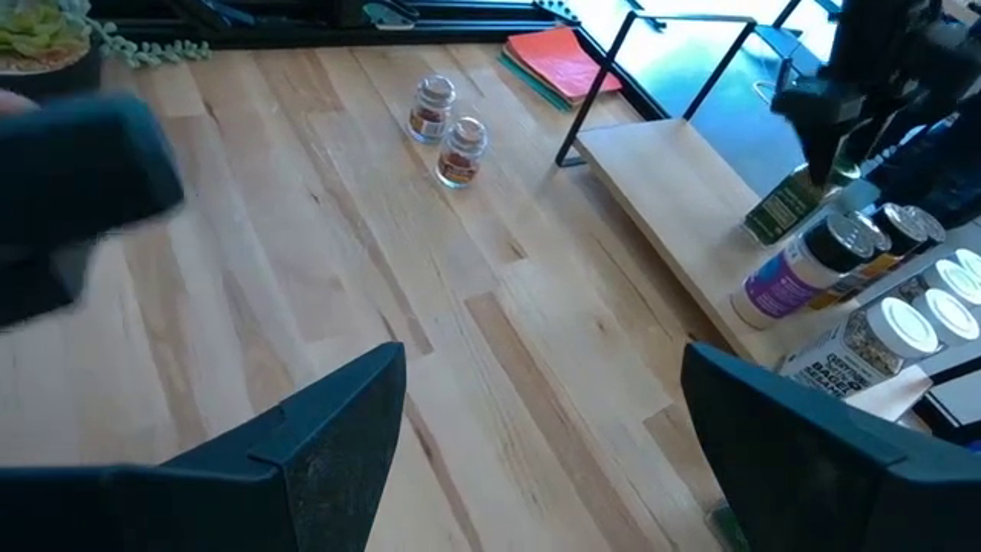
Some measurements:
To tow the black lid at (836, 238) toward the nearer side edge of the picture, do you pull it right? yes
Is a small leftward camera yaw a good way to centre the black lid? no
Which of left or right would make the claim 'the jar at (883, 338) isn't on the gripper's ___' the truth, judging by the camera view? left
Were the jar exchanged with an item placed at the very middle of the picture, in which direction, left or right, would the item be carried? right
